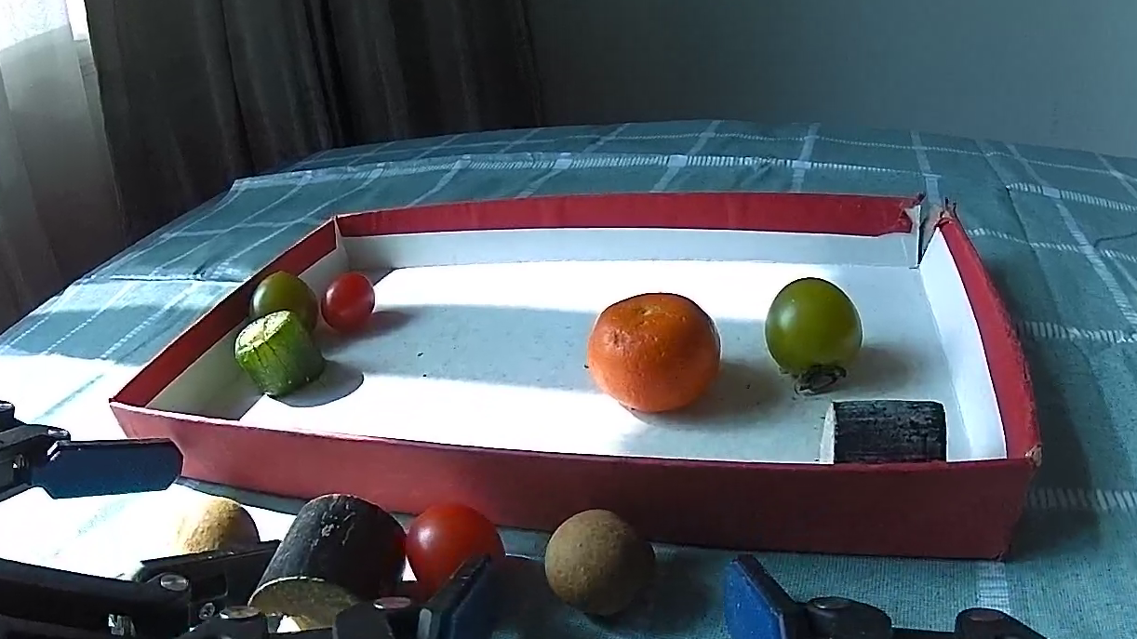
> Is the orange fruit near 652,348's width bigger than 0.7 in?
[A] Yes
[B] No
A
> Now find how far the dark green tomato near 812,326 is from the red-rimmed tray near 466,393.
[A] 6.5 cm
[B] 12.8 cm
B
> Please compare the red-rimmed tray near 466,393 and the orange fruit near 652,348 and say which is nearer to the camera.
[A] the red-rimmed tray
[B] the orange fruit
B
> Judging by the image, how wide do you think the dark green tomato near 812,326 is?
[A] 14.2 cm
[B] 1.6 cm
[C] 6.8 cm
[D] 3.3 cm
D
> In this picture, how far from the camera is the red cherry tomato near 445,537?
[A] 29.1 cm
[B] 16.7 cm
B
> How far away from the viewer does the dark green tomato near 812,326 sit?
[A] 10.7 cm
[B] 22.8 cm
B
